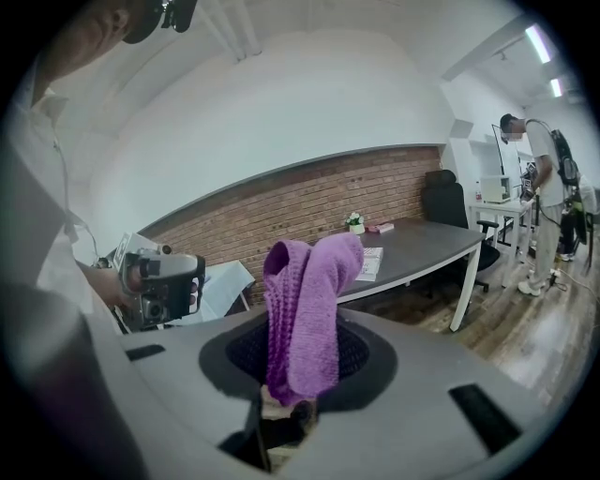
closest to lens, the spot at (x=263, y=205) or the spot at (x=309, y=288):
The spot at (x=309, y=288).
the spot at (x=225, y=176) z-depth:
1.06 meters.
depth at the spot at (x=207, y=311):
0.76 meters.
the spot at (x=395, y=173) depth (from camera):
1.12 meters.
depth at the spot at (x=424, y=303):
0.96 meters.
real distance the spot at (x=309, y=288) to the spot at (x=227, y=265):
1.37 meters.
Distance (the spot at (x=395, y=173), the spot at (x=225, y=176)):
1.53 meters.
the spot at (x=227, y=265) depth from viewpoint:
1.24 meters.
